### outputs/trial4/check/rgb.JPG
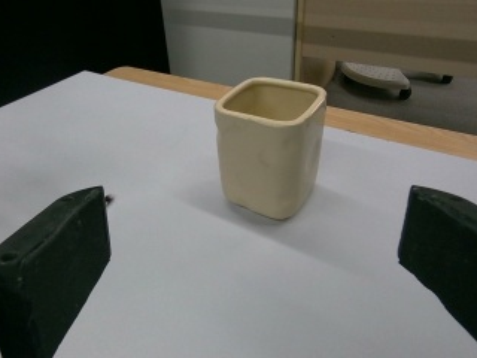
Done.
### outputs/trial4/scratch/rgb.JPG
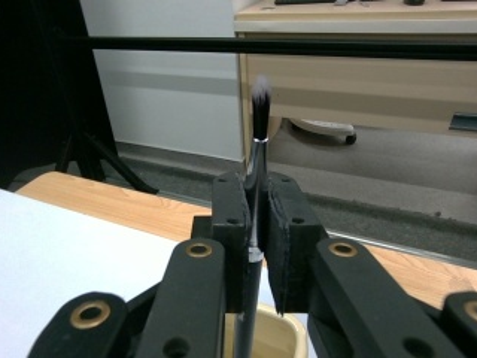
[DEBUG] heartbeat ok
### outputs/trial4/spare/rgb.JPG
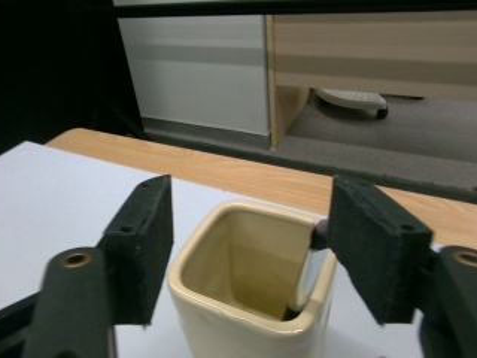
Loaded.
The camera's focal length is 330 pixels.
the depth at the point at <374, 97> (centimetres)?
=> ~172.3 centimetres
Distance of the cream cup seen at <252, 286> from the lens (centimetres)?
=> ~25.0 centimetres
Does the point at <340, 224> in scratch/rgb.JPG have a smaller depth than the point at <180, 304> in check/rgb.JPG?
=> no
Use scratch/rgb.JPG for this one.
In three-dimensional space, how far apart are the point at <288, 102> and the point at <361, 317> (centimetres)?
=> ~140.3 centimetres
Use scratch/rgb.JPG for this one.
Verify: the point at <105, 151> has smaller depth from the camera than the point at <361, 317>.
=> no
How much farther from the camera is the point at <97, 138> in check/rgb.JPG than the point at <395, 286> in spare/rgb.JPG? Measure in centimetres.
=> 37.9 centimetres
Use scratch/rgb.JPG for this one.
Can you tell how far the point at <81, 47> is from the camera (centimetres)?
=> ~125.3 centimetres
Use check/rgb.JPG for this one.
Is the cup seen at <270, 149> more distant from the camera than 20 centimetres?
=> yes
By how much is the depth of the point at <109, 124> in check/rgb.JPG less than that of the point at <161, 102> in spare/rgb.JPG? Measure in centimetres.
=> 127.8 centimetres
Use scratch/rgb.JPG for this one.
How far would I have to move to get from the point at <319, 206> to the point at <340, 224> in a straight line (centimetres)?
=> ~13.1 centimetres
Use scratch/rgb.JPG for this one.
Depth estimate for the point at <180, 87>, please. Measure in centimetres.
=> ~151.4 centimetres
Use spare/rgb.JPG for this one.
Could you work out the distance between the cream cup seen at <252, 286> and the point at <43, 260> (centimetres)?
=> ~23.0 centimetres
